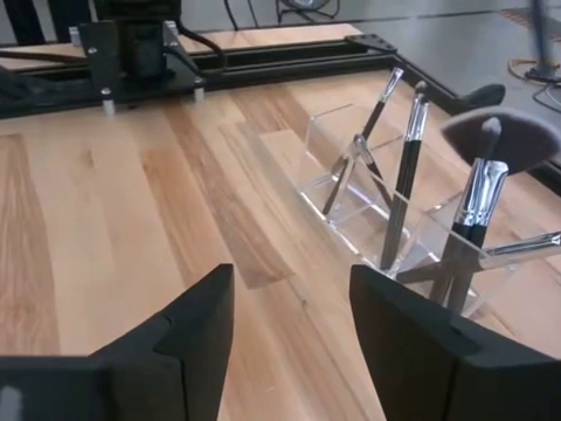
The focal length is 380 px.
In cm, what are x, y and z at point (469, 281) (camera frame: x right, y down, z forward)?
(12.6, 4.7, 26.0)

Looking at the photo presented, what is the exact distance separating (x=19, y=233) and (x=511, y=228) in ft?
1.425

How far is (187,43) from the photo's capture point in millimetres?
527

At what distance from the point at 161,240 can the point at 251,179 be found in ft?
0.360

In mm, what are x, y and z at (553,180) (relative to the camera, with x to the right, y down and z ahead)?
(292, -32, 422)

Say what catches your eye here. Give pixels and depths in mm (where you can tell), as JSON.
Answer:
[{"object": "clear holder", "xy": [373, 200]}, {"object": "wood-plank table", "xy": [57, 222], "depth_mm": 300}]

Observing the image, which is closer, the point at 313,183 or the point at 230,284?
the point at 230,284

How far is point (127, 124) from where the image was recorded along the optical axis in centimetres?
40.5

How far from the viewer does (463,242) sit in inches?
9.65

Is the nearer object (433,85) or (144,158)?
(144,158)

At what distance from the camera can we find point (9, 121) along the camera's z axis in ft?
1.255

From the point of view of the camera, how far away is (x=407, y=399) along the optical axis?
0.248 ft

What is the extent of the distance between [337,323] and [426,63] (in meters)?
2.853

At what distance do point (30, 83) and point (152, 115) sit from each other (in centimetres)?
12.7

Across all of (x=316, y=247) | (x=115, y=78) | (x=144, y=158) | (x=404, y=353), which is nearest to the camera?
(x=404, y=353)

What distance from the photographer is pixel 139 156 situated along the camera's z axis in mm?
373

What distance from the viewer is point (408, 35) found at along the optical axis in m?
3.041

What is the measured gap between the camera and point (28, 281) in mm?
260
